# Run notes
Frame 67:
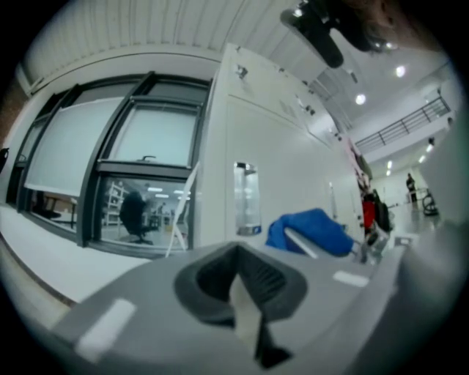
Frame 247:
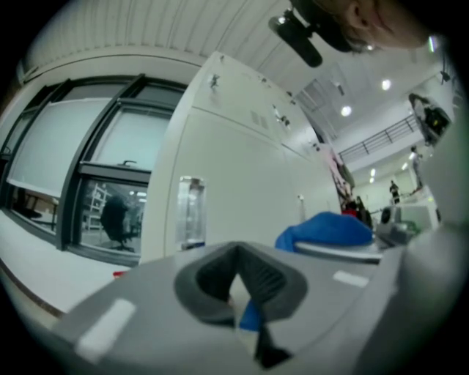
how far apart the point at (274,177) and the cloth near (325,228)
Between the point at (274,177) and the cloth near (325,228), the distance is 193 millimeters.
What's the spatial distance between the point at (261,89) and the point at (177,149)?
The segment joining the point at (261,89) and the point at (177,149) has a length of 614 millimeters.
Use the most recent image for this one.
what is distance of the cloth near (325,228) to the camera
The z-distance from the camera to the cloth near (325,228) is 88 millimeters.
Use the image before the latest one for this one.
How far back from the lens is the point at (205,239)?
The distance from the camera to the point at (205,239) comes out to 123 millimeters.
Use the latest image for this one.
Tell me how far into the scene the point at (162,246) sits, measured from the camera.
The point at (162,246) has a depth from the camera of 119 millimeters.
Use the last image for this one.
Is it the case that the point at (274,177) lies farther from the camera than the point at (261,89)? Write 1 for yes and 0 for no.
0
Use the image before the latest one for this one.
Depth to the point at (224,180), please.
The z-distance from the camera to the point at (224,180) is 152 millimeters.
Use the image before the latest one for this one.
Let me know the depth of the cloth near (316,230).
The distance from the camera to the cloth near (316,230) comes out to 111 millimeters.
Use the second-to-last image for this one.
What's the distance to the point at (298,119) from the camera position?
The point at (298,119) has a depth from the camera of 310 millimeters.
